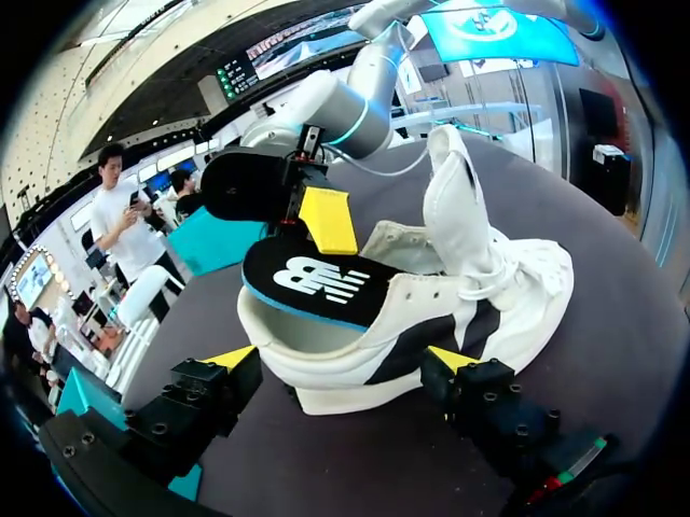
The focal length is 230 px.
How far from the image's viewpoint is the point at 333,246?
0.121 meters

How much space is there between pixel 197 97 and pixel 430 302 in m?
8.757

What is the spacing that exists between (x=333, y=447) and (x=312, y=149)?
242mm

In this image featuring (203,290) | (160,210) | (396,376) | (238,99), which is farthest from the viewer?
(238,99)

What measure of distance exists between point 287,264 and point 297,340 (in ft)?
0.176

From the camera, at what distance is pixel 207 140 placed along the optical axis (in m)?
5.947

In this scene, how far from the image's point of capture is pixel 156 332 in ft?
1.274

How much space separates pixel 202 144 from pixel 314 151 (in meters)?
8.385

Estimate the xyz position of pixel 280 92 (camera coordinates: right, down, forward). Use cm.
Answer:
(-195.2, -540.1, 547.8)

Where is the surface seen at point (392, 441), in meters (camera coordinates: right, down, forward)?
(0.038, 0.136, 0.133)

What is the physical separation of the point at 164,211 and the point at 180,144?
294.7cm

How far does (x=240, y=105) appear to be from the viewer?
5523 millimetres

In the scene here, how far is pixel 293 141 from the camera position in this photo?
9.59 inches

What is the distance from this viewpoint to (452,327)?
11.8 cm

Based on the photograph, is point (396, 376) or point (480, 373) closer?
point (480, 373)

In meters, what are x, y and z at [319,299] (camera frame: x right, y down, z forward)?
(-0.011, 0.017, 0.108)

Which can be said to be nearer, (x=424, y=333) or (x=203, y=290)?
(x=424, y=333)

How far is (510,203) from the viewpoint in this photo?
302mm

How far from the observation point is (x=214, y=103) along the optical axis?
5.264m

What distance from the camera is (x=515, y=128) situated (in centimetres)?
185.7

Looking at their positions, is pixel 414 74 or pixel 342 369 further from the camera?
pixel 414 74

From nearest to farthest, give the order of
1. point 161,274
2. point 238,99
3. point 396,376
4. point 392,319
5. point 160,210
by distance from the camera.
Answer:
point 392,319 < point 396,376 < point 161,274 < point 160,210 < point 238,99

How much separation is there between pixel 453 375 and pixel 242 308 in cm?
12.6
